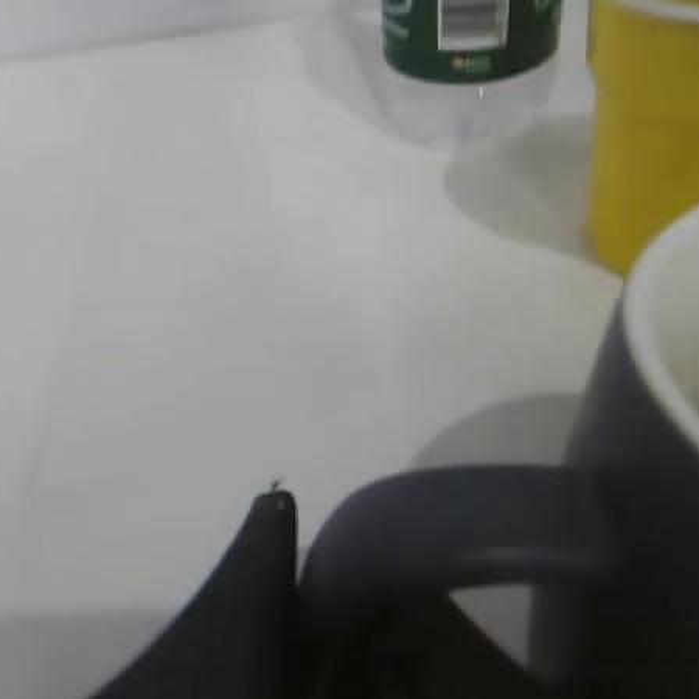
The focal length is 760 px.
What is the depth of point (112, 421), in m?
0.187
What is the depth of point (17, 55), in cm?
35.4
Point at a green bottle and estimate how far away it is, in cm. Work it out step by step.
Pixel: (435, 39)
Edge pixels: (384, 41), (556, 41)
Apparent span = 556 - 384 = 172 px
Actual span ~ 5.2 cm
Distance = focal length * actual span / apparent span = 760 * 5.2 / 172 = 23.0 cm
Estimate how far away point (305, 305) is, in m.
0.209
